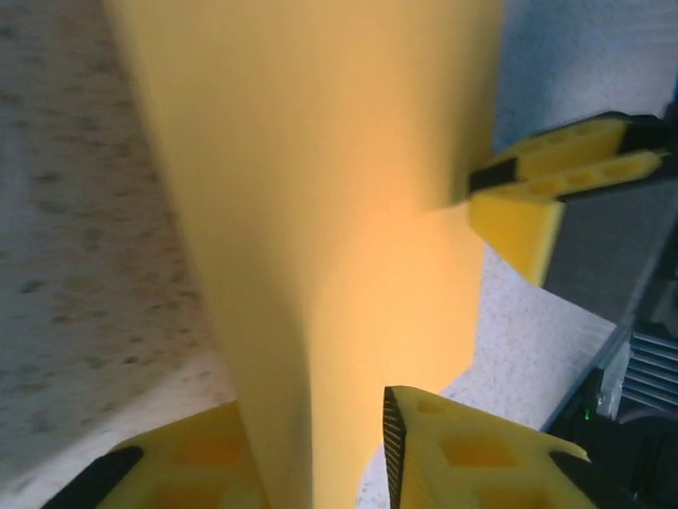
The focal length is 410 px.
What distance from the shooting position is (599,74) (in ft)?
0.929

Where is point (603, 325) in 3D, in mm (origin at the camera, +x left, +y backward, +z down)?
(-308, -476, 83)

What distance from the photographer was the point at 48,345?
82 millimetres

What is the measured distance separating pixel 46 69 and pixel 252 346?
0.079 metres

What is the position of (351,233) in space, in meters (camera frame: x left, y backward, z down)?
(-0.004, -0.136, -0.007)

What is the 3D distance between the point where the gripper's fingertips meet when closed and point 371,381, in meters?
0.072

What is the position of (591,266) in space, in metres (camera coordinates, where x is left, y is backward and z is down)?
(-0.089, -0.144, 0.004)

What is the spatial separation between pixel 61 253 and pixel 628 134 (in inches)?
7.76

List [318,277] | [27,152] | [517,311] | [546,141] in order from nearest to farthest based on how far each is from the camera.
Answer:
[27,152] → [318,277] → [546,141] → [517,311]

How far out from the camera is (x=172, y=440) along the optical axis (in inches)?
2.58

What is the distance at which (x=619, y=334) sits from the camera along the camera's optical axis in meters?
0.565

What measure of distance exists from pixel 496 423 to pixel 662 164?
11.4 centimetres

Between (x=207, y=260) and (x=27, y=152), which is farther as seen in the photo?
(x=207, y=260)

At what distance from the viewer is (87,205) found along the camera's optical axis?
3.20 inches

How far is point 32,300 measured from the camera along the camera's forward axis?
0.256ft

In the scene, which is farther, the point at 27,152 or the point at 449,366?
the point at 449,366

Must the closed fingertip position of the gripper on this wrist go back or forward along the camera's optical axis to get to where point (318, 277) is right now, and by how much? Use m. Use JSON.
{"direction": "forward", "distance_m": 0.037}

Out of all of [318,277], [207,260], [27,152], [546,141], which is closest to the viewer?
[27,152]

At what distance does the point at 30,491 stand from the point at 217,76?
0.097 m

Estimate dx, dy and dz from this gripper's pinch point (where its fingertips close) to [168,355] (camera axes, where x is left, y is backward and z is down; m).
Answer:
(0.043, -0.008, -0.009)

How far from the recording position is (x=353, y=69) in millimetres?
122

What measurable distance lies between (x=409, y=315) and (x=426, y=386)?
4.7cm

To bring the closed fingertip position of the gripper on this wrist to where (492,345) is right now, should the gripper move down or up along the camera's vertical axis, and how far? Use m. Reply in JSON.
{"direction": "down", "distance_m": 0.020}

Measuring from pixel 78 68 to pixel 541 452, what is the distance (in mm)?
103

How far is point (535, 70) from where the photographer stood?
211mm

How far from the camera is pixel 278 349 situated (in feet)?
0.407

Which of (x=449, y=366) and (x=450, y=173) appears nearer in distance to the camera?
(x=450, y=173)
